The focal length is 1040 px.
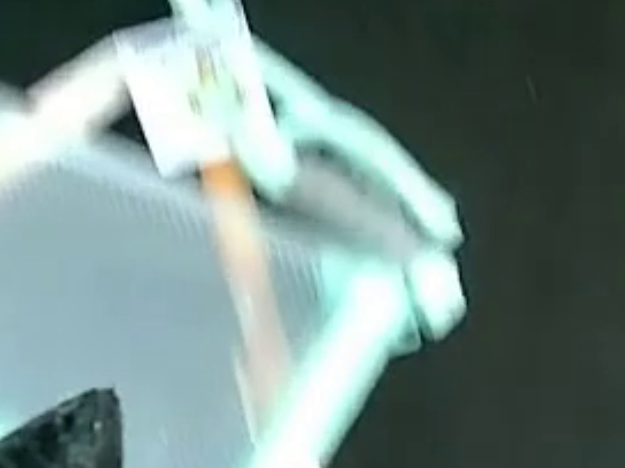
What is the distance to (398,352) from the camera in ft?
0.902

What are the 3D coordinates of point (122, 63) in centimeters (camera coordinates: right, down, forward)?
(-4.6, -4.2, 25.2)

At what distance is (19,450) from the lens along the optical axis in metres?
0.115

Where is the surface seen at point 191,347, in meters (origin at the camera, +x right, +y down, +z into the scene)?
(-0.030, 0.029, 0.264)

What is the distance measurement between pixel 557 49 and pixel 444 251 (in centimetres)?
5.8

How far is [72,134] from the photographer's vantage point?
0.841 ft

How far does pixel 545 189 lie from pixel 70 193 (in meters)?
0.120

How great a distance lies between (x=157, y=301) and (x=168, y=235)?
0.017 metres

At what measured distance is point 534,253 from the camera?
10.92 inches

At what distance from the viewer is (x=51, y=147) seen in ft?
0.839

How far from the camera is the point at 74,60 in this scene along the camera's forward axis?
25.6 centimetres

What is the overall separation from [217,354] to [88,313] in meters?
0.034

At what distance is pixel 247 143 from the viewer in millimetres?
254

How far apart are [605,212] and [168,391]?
0.392 ft

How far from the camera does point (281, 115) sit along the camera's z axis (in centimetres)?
26.2

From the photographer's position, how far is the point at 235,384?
0.265 m

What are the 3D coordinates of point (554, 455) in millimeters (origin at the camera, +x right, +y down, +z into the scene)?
(62, 57, 282)
